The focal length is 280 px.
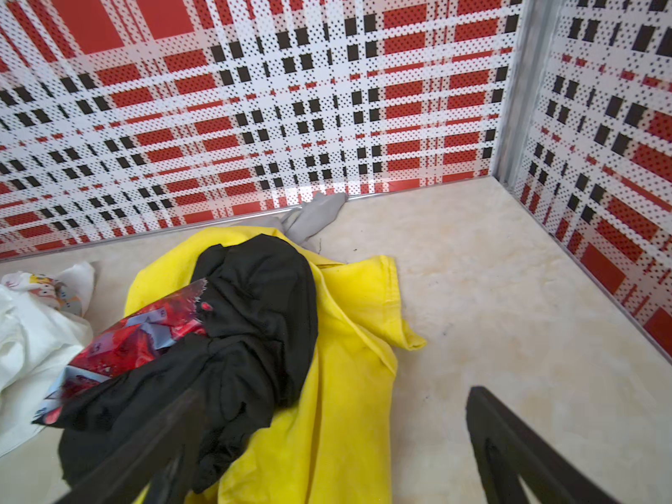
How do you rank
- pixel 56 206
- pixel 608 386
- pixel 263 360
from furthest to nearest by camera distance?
pixel 56 206 → pixel 608 386 → pixel 263 360

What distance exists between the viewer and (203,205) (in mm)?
643

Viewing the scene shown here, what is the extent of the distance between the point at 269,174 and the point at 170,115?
0.659 ft

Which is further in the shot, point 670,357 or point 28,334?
point 28,334

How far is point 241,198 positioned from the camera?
638mm

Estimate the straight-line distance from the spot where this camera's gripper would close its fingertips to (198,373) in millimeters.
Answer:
186

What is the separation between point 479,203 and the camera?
0.51 metres

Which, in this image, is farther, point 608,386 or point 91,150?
point 91,150

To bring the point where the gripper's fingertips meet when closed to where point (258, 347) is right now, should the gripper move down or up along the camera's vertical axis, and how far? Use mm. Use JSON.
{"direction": "down", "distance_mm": 27}

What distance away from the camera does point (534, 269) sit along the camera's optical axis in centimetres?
39.0

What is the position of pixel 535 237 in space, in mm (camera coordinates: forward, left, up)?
(433, -307, 22)

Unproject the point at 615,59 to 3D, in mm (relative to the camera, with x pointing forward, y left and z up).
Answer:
(342, -347, 223)

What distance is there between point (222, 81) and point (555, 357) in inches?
23.90

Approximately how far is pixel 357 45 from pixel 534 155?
370 mm

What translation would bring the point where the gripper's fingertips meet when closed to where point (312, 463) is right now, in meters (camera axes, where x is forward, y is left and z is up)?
(0.127, 0.018, -0.106)

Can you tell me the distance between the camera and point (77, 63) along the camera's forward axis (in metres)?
0.45

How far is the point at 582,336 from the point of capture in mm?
316

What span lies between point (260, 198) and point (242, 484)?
20.42 inches

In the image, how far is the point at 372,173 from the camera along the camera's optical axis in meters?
0.61

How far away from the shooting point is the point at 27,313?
1.175ft

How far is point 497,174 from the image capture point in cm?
58.6

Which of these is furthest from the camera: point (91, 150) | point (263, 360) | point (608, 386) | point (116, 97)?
point (91, 150)

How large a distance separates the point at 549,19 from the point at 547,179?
0.754ft

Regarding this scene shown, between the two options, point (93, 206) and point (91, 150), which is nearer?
point (91, 150)

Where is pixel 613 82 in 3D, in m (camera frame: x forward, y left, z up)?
(0.349, -0.351, 0.201)

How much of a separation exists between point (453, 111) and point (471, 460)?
517 millimetres

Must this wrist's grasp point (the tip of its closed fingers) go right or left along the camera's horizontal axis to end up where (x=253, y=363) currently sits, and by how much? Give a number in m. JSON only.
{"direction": "left", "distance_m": 0.067}
